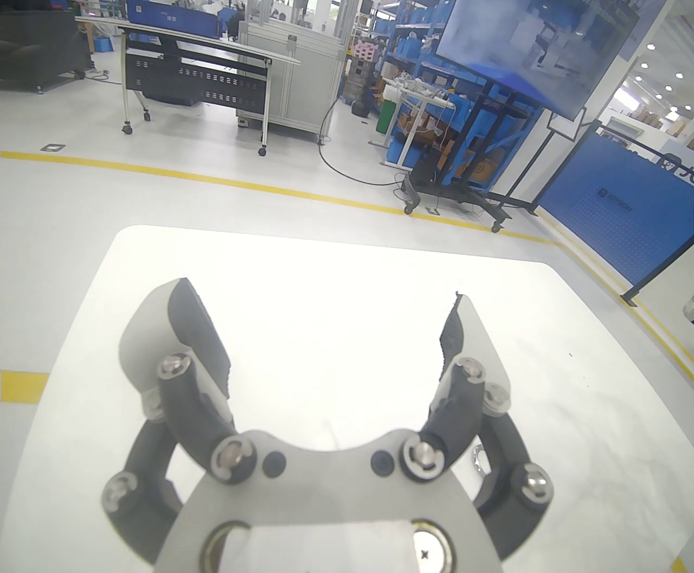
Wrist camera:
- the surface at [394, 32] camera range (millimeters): 4375
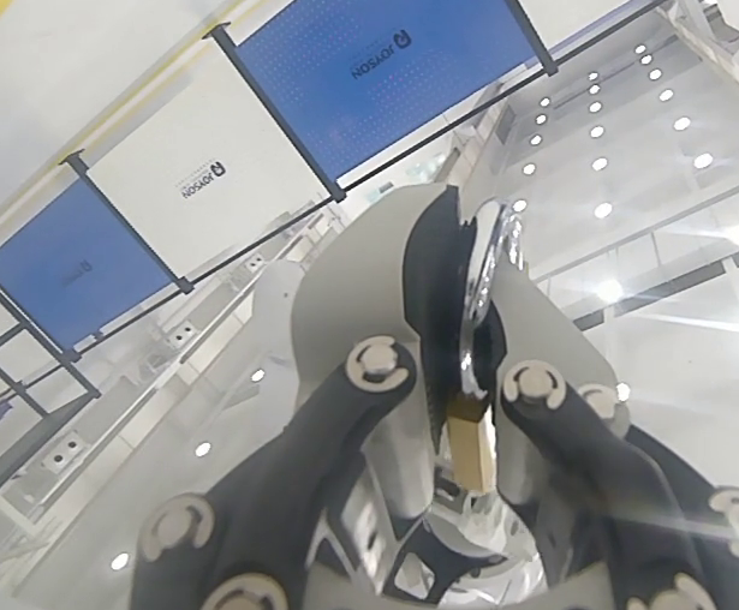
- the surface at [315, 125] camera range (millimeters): 3433
